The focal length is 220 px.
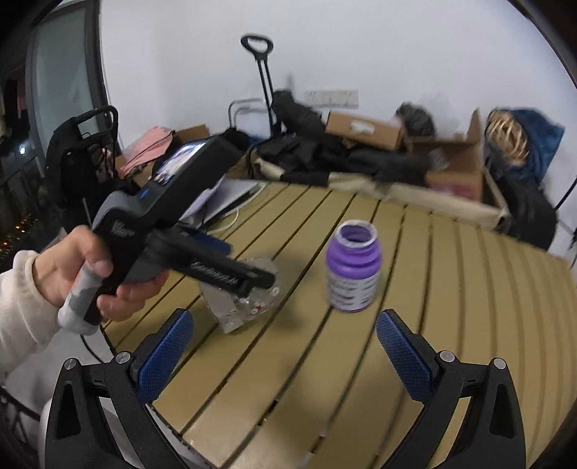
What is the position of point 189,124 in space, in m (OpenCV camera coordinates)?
(-0.657, -0.840, 1.290)

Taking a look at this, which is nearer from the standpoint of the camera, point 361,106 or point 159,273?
point 159,273

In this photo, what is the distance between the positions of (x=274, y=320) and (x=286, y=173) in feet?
1.555

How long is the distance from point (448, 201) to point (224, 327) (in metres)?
0.479

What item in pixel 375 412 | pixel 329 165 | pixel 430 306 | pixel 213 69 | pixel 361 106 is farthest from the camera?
pixel 213 69

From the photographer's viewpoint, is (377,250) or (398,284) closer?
(377,250)

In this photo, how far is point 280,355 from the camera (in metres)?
0.222

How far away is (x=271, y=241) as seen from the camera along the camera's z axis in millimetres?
383

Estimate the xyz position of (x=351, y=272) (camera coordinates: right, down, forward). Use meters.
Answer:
(0.067, 0.026, 0.215)

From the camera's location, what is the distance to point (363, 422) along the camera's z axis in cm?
14.8

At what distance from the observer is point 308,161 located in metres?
0.576

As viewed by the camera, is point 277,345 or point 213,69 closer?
point 277,345

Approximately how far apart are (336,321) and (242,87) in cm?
119.6

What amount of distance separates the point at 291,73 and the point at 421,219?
88.8cm

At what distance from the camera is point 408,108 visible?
551mm

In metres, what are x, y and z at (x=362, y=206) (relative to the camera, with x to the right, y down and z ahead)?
(0.159, -0.081, 0.431)

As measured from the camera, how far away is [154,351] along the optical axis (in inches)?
2.83

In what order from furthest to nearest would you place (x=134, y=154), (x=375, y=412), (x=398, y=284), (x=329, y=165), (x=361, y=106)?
(x=134, y=154)
(x=361, y=106)
(x=329, y=165)
(x=398, y=284)
(x=375, y=412)

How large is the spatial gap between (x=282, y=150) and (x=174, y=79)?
121.5 cm

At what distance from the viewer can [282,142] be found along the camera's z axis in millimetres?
674

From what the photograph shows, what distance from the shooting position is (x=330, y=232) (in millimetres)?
382

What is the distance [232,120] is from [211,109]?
0.611 ft

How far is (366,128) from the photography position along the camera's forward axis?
51.6 cm
